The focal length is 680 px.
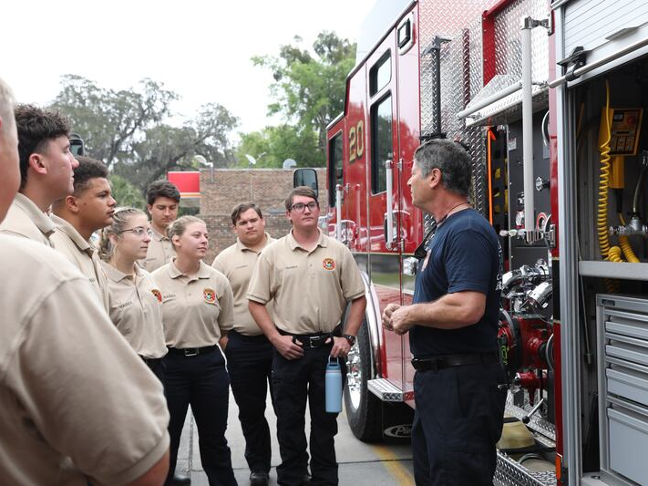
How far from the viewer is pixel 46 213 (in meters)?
2.45

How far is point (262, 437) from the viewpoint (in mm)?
4565

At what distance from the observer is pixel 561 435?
2.71m

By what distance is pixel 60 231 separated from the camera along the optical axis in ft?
8.93

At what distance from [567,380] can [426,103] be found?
1.97 meters

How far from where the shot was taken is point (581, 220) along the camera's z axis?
267 centimetres

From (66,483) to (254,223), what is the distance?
3786mm

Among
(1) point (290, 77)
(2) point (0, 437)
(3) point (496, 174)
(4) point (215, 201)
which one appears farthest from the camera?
(1) point (290, 77)

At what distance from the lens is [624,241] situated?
2668mm

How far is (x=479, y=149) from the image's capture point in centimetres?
380

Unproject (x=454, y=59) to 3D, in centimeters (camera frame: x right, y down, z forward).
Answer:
(75, -105, 391)

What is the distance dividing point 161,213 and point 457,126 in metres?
2.53

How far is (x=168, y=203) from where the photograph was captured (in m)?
5.32

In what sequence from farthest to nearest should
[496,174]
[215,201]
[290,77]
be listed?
[290,77] → [215,201] → [496,174]

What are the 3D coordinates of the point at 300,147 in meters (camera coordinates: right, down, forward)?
(-1.35, -5.43, 38.71)

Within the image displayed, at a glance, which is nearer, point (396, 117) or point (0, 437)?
point (0, 437)

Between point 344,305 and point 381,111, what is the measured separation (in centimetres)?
146

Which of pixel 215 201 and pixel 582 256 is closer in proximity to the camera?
pixel 582 256

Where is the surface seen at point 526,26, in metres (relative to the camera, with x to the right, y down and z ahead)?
(0.85, -0.90, 2.86)

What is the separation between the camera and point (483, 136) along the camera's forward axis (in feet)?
12.5

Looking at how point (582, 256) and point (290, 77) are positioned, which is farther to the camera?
point (290, 77)

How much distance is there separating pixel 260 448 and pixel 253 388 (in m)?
0.40

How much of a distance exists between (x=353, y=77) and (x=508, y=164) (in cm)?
221
